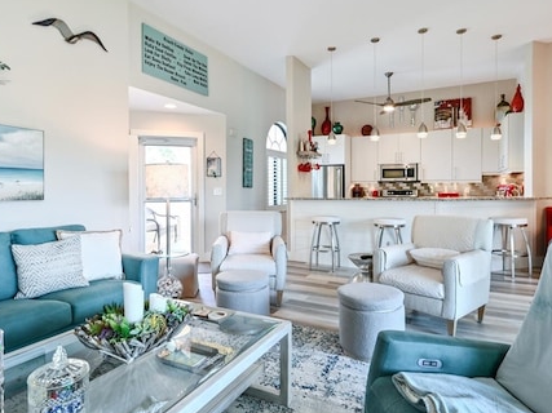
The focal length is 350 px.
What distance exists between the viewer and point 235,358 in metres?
1.56

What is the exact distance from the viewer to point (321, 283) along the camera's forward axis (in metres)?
4.32

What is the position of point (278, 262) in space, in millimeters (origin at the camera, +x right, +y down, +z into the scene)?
(24, 540, 3388)

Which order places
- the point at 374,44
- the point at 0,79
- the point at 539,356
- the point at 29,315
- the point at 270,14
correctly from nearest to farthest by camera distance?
the point at 539,356
the point at 29,315
the point at 0,79
the point at 270,14
the point at 374,44

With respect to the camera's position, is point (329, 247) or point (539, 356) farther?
point (329, 247)

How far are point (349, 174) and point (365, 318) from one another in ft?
18.5

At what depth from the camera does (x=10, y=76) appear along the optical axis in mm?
2657

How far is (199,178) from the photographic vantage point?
211 inches

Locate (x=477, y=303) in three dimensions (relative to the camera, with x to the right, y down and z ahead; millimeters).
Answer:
(1620, 780, 2848)

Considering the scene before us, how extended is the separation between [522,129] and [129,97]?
5870 millimetres

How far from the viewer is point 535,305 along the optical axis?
1383mm

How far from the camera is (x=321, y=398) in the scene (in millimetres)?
1978

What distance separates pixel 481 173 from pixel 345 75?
312 cm

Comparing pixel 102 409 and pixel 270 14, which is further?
pixel 270 14

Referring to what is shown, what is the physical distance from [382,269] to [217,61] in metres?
3.96

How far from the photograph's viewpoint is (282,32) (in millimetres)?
4592

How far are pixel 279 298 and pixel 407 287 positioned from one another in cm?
126

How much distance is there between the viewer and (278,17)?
13.7 feet

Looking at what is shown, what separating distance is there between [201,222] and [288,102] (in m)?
2.33

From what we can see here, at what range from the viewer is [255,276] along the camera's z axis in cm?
299

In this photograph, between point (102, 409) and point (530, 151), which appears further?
point (530, 151)

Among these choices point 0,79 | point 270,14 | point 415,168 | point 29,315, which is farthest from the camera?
point 415,168

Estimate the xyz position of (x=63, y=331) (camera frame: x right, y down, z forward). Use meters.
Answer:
(-1.34, 0.79, 2.20)
